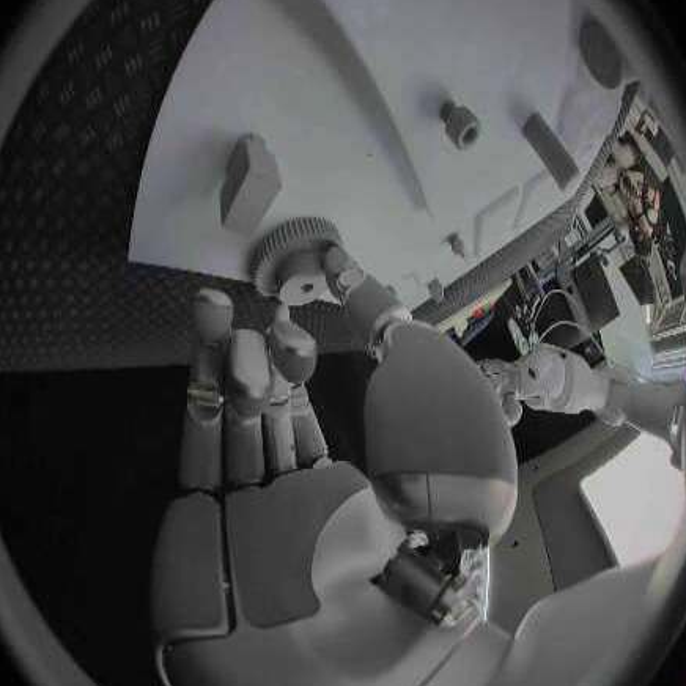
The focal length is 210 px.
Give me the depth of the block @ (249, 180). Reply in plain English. Maybe 5.0 centimetres.
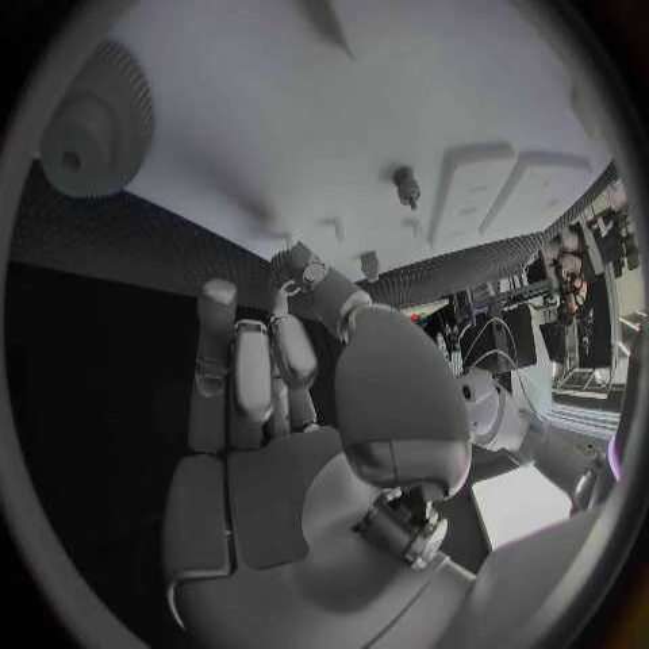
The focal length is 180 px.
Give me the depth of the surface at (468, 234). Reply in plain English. Maybe 15.7 centimetres.
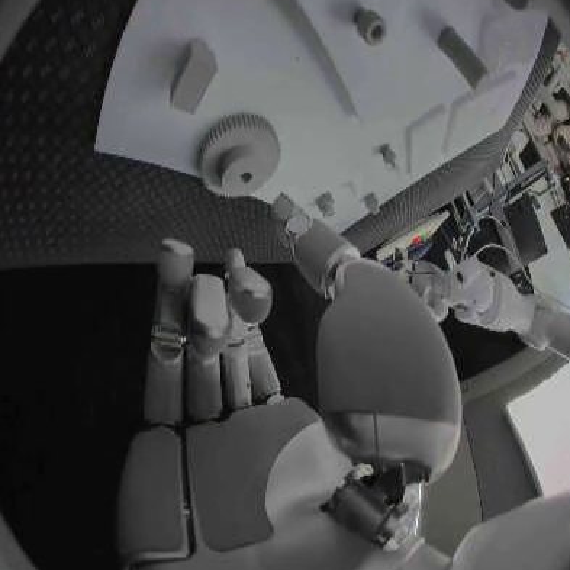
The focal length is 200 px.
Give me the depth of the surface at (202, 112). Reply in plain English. Maybe 9.2 centimetres.
